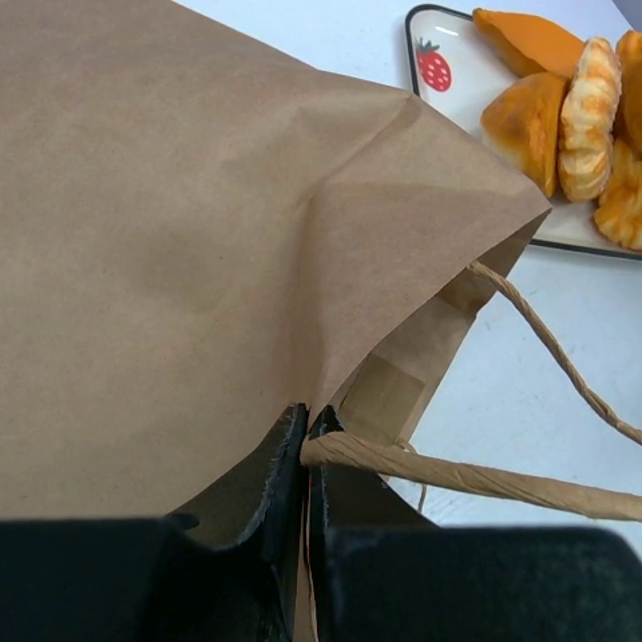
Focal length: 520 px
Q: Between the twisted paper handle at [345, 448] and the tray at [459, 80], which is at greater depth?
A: the tray
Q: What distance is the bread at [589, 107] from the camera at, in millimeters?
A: 395 mm
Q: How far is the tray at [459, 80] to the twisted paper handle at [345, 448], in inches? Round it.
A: 20 in
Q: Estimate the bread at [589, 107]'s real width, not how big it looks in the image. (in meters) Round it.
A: 0.04 m
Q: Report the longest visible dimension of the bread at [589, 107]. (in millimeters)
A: 127 mm
